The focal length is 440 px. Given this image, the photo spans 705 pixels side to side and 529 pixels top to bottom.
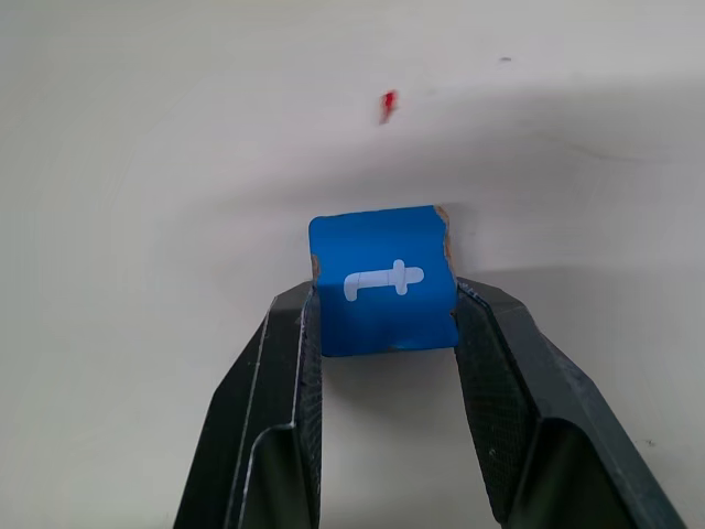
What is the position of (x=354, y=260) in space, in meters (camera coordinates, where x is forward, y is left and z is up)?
(0.097, -0.002, 0.001)

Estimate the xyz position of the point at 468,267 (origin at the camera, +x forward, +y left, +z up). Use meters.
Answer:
(0.113, -0.032, -0.001)

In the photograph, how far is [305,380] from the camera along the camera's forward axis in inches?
2.63

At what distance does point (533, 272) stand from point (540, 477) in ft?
0.198

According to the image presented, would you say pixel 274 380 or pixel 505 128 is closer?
pixel 274 380

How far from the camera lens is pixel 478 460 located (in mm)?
80

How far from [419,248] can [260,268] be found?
43 millimetres

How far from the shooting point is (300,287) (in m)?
0.092

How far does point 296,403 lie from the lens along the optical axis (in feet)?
0.202

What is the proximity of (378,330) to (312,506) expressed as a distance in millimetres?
37

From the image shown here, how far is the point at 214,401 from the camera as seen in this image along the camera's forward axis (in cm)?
6.4

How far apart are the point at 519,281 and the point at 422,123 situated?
5.1 centimetres

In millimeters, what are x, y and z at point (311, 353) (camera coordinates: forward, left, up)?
(75, 6, -15)

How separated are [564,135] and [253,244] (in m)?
0.090

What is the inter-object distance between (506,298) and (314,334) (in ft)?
0.120

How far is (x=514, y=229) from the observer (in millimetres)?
113

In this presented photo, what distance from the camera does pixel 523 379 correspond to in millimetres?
63

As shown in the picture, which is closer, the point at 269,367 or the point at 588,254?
the point at 269,367

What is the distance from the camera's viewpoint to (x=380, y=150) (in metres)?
0.122

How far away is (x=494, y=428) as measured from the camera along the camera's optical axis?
71mm

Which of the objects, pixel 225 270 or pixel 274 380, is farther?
pixel 225 270
